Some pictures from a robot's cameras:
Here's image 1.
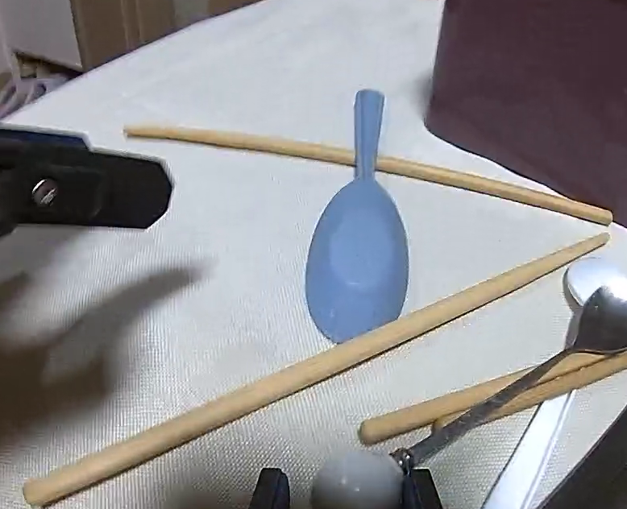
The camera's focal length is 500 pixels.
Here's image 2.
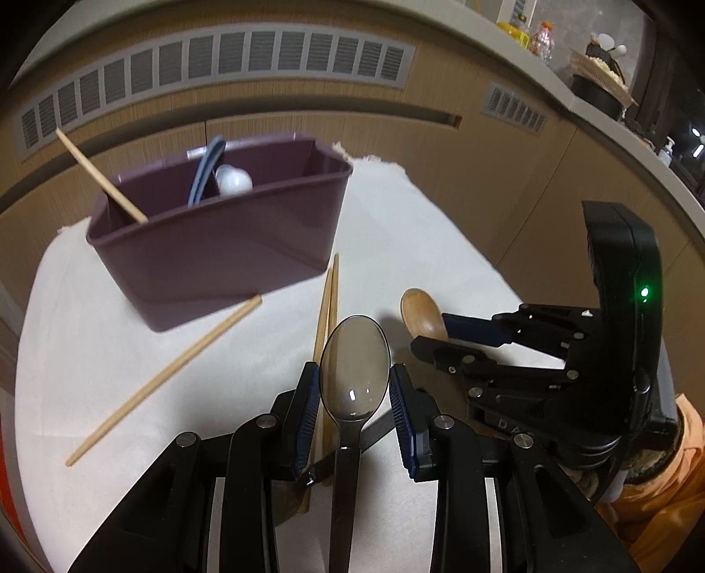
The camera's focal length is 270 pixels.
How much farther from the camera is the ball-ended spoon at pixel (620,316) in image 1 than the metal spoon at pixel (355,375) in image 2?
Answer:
3.1cm
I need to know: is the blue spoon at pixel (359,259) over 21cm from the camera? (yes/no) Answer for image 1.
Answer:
no
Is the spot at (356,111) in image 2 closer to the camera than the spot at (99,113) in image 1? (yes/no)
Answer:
no
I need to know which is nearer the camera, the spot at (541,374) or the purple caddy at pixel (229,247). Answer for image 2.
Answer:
the spot at (541,374)
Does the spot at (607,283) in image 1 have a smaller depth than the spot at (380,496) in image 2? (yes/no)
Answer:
no
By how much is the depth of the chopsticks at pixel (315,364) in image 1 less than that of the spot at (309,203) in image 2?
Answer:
3.8cm
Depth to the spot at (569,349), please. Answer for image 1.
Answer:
14.6cm
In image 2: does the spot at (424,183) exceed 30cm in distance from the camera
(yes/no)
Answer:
yes
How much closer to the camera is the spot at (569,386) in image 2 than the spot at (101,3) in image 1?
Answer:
42.6cm
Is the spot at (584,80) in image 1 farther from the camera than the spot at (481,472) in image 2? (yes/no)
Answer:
yes
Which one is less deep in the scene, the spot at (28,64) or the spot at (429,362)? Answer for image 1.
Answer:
the spot at (429,362)
